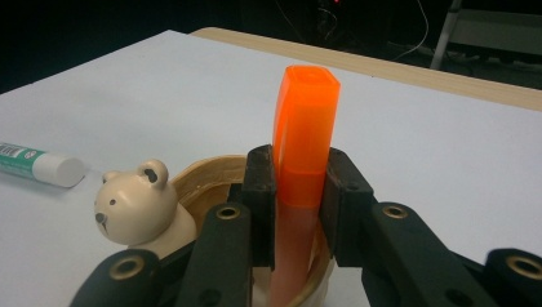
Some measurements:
Does the tan cup near column 209, row 172 or pixel column 409, row 88 sit farther from the camera?
=> Pixel column 409, row 88.
What distance separates the orange highlighter from the camera? Roughly is fine.
=> 7 cm.
the camera and pixel column 498, row 128 less than 40 cm apart?
=> Yes.
What's the depth to the glue stick? Roughly is fine.
=> 22 cm.
